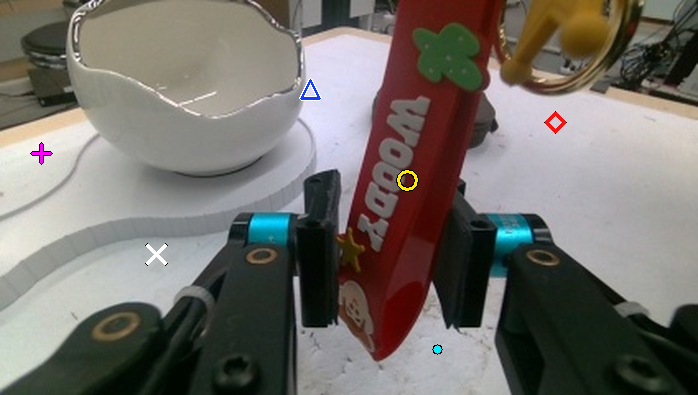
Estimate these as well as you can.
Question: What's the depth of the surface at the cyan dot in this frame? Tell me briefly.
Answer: Around 168 millimetres.

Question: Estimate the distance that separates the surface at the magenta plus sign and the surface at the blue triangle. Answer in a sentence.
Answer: I get 249 millimetres.

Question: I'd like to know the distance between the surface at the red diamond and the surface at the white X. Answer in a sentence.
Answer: They're about 384 millimetres apart.

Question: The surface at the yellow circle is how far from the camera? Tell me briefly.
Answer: Close to 83 millimetres.

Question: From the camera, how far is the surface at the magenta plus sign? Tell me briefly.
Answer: 263 millimetres, roughly.

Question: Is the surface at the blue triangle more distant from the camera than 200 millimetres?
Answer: yes

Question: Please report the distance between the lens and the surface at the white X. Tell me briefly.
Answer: Somewhere near 203 millimetres.

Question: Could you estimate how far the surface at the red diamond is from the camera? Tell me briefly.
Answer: About 373 millimetres.

